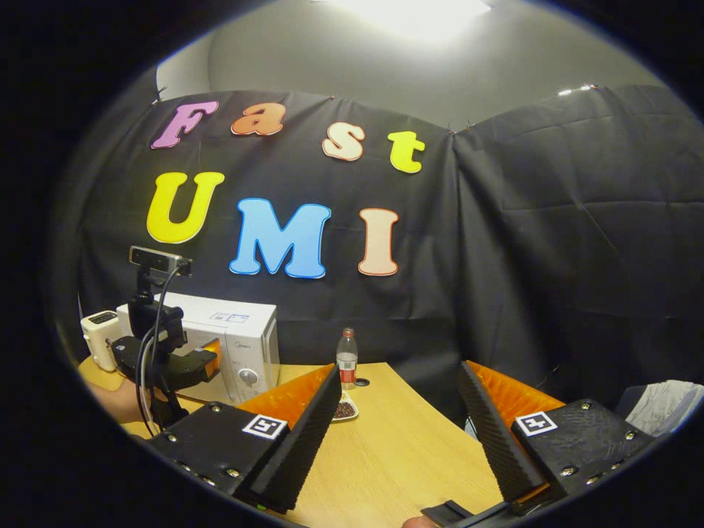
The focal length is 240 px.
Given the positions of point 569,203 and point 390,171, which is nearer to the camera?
point 569,203

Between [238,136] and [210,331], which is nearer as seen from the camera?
[210,331]

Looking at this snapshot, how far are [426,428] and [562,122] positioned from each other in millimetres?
1298

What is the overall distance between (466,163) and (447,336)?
3.081 feet

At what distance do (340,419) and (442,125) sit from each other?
165.6 cm

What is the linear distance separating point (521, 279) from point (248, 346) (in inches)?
35.28

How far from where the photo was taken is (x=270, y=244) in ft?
2.664

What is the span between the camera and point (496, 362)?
69.9cm

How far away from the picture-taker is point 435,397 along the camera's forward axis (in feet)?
2.742

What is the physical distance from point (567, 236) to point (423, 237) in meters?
0.587

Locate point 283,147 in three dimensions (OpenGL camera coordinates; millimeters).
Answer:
(-307, 540, -838)

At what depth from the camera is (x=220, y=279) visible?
0.750 meters

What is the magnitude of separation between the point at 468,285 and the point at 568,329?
0.457 meters

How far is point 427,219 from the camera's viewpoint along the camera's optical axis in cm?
97.4

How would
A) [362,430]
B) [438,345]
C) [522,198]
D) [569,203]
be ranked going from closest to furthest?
[362,430], [569,203], [522,198], [438,345]

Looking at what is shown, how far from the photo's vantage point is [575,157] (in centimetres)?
46.9

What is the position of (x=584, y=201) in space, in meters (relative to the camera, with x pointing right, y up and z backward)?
(0.744, 0.251, -0.458)

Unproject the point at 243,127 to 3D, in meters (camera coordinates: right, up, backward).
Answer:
(-0.513, 0.658, -0.785)

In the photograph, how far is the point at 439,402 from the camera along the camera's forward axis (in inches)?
32.68

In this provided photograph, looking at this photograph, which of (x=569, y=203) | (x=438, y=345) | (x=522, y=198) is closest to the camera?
(x=569, y=203)

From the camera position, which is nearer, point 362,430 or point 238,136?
point 362,430

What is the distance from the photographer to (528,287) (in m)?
0.674

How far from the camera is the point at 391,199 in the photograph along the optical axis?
947mm
